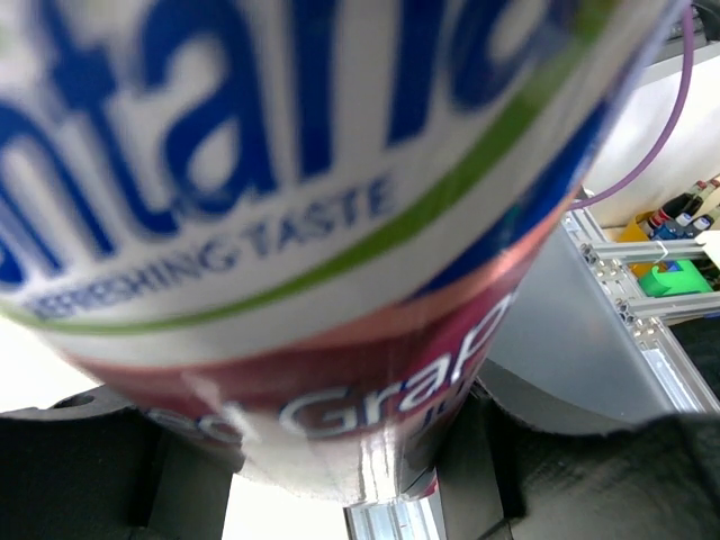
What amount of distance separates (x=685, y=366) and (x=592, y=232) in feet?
0.91

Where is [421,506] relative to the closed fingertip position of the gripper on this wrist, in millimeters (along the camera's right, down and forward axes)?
(75, 239, 331)

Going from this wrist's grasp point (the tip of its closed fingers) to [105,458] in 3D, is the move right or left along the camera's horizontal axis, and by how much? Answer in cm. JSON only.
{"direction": "left", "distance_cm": 2.9}

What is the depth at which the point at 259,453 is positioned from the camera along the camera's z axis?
8.5 centimetres

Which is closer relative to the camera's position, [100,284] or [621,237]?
[100,284]

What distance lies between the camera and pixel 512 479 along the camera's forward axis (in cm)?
6.4

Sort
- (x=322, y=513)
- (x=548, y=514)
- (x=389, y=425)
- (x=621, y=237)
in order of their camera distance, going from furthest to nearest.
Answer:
1. (x=621, y=237)
2. (x=322, y=513)
3. (x=389, y=425)
4. (x=548, y=514)

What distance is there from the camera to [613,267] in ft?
2.63

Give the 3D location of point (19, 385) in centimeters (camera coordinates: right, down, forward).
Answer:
(-36.4, 12.1, 46.8)

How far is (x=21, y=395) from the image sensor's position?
1.521 ft

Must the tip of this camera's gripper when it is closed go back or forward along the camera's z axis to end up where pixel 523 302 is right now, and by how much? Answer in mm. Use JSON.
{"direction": "forward", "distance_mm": 550}

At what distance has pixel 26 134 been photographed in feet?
0.13

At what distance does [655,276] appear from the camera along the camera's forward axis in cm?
79.2

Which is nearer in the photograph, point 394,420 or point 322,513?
point 394,420

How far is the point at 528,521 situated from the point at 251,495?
18.03 inches

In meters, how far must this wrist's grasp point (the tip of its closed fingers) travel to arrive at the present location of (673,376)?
0.75

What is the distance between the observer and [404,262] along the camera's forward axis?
0.05 meters

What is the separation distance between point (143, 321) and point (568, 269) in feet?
2.69

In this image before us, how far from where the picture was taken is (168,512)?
8.1 cm

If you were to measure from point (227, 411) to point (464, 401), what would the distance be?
1.89 inches

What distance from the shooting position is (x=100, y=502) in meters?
0.06

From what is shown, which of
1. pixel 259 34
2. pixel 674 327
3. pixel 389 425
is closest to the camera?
pixel 259 34

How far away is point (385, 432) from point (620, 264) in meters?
0.88

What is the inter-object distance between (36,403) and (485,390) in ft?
1.76

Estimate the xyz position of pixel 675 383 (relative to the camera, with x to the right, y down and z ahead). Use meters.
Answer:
(0.497, 0.172, 0.682)

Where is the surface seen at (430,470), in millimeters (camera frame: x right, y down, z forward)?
(20, 55, 122)
